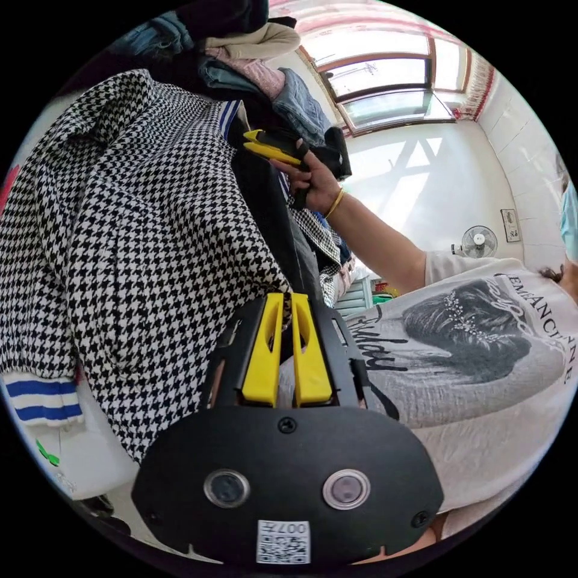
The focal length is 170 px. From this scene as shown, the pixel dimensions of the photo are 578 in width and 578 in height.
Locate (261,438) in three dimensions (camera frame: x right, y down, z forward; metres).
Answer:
(-0.009, 0.046, 0.042)

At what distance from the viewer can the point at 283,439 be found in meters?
0.042

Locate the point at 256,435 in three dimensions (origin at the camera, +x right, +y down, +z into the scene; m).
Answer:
(-0.011, 0.045, 0.043)

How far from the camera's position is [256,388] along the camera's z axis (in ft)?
0.206

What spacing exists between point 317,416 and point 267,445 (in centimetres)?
1.9

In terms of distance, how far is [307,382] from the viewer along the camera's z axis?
6.6cm

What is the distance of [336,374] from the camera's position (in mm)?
68

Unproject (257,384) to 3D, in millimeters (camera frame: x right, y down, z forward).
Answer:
(-14, 38, 64)

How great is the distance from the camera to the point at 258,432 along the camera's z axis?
1.71 inches

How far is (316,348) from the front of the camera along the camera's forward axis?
8.1cm

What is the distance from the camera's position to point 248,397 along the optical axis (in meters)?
0.060

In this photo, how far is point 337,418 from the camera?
0.047 meters

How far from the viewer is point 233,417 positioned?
47 mm

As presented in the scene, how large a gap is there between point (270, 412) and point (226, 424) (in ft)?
0.052
